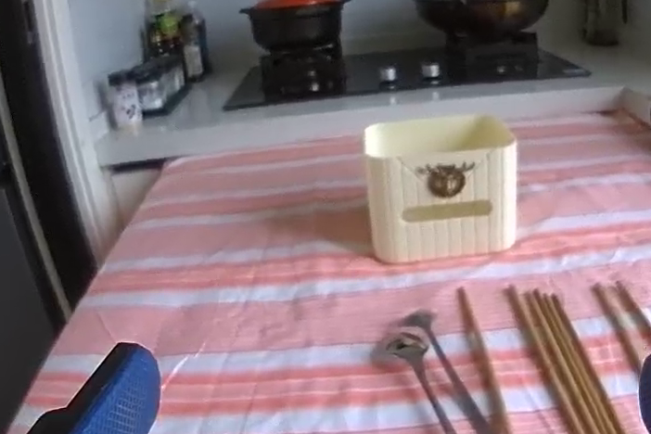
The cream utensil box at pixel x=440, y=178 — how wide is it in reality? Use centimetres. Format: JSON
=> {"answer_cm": 16.0}
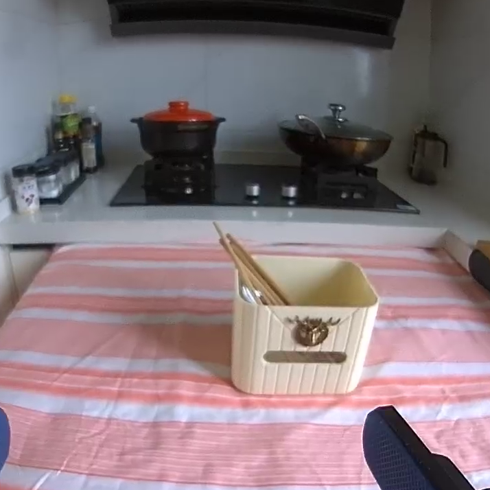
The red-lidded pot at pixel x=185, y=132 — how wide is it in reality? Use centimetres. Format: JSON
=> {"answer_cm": 20.0}
